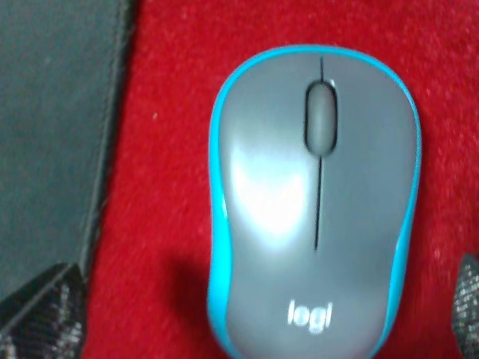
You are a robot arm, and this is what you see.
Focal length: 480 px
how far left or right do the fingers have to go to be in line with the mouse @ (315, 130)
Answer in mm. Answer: The off-center distance of the mouse @ (315, 130) from the gripper centerline is 13 millimetres right.
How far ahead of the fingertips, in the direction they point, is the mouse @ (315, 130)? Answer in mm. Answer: The axial distance from the jaws to the mouse @ (315, 130) is 14 millimetres.
